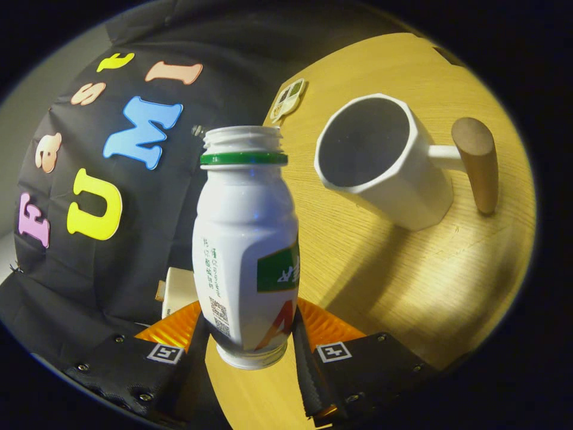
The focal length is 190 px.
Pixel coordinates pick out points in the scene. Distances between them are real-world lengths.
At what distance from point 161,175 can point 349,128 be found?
0.768m

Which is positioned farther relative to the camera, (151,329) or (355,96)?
(355,96)

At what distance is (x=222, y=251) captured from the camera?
7.2 centimetres

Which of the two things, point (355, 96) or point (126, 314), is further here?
point (126, 314)

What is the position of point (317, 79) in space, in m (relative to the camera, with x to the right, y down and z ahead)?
(0.121, -0.474, 0.438)

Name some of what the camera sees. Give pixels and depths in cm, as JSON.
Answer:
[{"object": "white faceted cup", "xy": [379, 163], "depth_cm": 16.5}, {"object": "small flat coaster", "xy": [288, 99], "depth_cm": 52.6}, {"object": "white plastic bottle", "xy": [246, 251], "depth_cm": 7.2}]

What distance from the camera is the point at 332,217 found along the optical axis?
0.245 m

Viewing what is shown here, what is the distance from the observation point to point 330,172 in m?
0.126

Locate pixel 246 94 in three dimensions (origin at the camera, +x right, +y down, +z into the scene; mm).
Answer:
(-165, -699, 765)

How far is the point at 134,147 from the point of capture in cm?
56.9

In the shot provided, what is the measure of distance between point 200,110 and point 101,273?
1000mm

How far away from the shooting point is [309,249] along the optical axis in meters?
0.257

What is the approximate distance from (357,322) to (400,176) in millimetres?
155

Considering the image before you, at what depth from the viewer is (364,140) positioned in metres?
0.144

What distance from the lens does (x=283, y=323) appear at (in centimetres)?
9.4

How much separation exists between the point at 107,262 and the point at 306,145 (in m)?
0.939

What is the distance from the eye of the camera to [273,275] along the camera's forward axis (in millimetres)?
80

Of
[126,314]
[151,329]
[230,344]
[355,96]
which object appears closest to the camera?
[151,329]
